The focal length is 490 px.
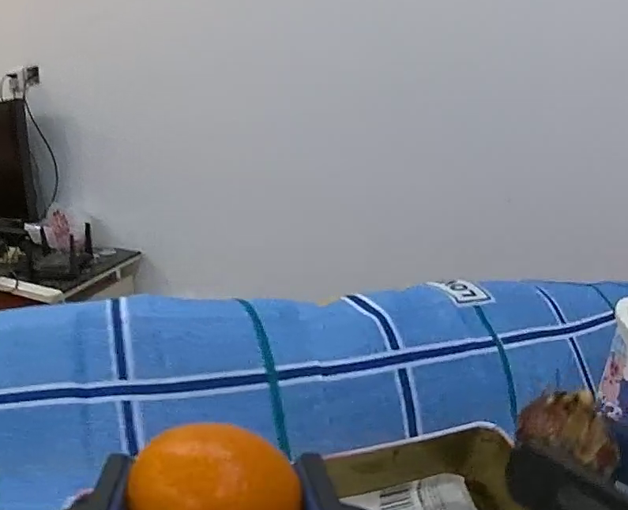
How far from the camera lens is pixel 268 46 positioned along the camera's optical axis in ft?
3.930

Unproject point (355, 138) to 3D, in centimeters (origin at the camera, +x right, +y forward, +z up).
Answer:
(11.3, 120.7, 29.6)

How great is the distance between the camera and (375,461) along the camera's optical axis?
0.658ft

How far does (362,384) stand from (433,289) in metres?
0.101

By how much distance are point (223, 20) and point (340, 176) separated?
533mm

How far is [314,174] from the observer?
1266mm

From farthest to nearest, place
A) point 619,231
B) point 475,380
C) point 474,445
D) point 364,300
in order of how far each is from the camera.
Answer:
point 619,231
point 364,300
point 475,380
point 474,445

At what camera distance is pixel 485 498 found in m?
0.221

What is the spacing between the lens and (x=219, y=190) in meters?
1.361

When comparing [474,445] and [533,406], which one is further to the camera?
[474,445]

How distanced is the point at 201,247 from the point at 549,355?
1.235m

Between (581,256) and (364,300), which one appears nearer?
(364,300)

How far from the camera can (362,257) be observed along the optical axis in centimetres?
129.1

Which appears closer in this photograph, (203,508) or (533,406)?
(203,508)

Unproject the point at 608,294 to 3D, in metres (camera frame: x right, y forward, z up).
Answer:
(0.269, 0.379, -0.021)

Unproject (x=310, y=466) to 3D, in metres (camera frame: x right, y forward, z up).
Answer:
(0.000, 0.105, -0.049)

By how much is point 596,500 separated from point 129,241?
5.139ft

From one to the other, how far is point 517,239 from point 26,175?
1492mm

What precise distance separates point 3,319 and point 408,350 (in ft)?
0.781

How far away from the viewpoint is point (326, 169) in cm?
125.1

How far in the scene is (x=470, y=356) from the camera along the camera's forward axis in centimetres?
28.9

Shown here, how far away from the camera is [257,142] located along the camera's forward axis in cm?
128.7

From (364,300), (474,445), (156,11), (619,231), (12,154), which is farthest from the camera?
(12,154)
